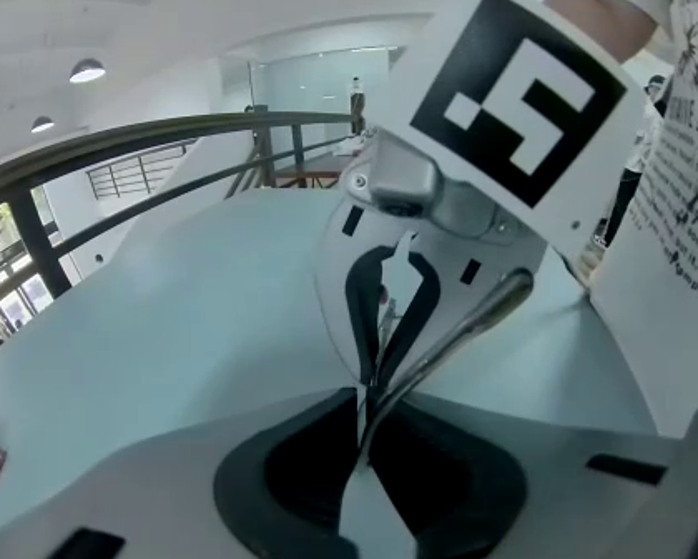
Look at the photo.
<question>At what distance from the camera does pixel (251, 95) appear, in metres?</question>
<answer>Around 4.080 meters.</answer>
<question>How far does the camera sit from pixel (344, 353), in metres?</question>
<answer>Around 0.159 meters.</answer>
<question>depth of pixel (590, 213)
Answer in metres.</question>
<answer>Around 0.076 meters.</answer>
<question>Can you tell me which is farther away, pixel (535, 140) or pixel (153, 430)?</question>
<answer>Pixel (153, 430).</answer>
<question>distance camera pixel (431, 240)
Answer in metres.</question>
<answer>Around 0.127 meters.</answer>
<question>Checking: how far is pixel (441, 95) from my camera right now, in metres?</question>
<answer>Around 0.079 meters.</answer>
